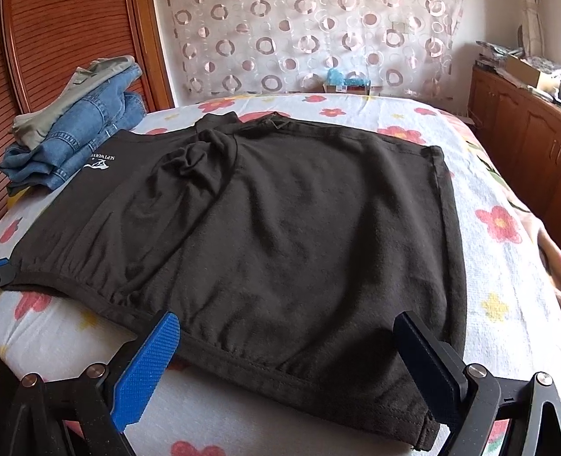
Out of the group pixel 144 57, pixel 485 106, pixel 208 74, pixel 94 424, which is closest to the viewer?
pixel 94 424

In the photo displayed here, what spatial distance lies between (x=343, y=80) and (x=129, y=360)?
200.2 centimetres

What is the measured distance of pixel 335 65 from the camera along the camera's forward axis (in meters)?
1.732

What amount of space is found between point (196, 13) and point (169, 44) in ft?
1.136

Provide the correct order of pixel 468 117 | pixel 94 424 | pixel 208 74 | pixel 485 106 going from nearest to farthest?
pixel 94 424 → pixel 485 106 → pixel 468 117 → pixel 208 74

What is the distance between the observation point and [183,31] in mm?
1695

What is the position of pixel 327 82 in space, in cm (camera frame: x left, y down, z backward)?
(-32.5, -103.2, -174.8)

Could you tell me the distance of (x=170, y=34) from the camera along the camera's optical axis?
1.713 m

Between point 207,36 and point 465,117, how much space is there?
202.6cm

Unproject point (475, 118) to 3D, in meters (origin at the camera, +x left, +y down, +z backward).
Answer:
(-1.378, -0.800, -1.501)

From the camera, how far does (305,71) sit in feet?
5.919

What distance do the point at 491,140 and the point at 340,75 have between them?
43.94 inches

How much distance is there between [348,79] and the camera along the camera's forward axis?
170.7 centimetres

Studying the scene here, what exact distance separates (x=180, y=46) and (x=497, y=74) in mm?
2305

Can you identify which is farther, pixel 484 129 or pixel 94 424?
pixel 484 129

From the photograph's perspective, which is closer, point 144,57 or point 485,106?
point 144,57

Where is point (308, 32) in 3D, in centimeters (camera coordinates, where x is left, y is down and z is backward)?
(-18.9, -139.1, -160.4)

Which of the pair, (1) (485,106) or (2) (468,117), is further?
(2) (468,117)

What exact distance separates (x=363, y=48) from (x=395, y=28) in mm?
289

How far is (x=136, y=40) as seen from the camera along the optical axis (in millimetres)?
973

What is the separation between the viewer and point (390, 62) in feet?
5.251

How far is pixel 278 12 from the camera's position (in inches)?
60.23

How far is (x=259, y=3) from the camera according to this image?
1.496m
